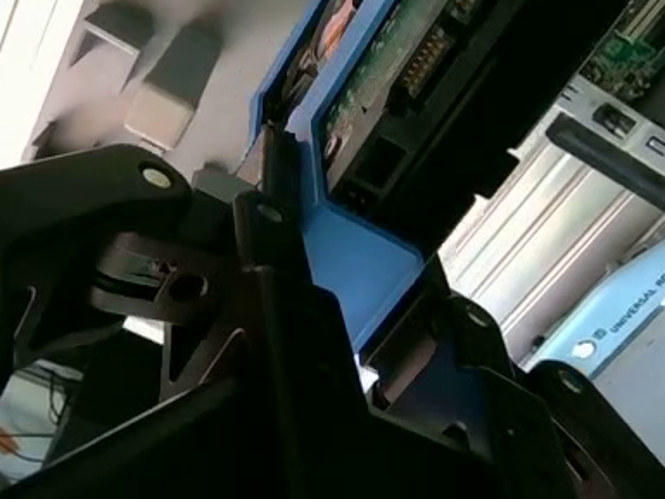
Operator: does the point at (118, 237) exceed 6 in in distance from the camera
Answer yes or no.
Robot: no
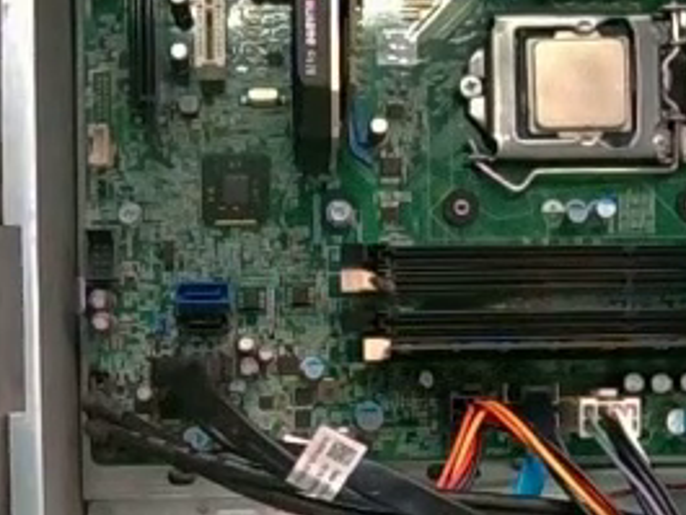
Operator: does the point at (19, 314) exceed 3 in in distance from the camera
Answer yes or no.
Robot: yes
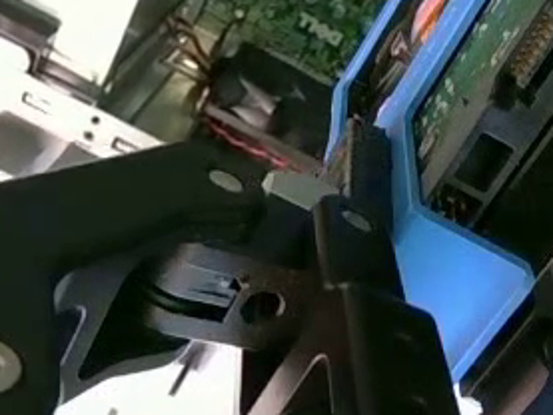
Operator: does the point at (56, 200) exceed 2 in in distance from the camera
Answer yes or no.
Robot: yes
